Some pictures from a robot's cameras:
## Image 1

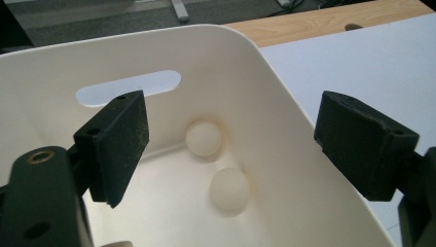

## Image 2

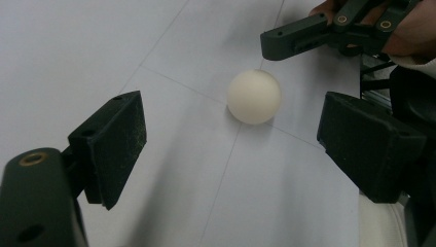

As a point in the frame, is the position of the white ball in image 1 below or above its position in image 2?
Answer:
below
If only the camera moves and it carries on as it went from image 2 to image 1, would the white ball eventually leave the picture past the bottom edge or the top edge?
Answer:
the bottom edge
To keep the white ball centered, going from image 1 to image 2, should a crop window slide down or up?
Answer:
up
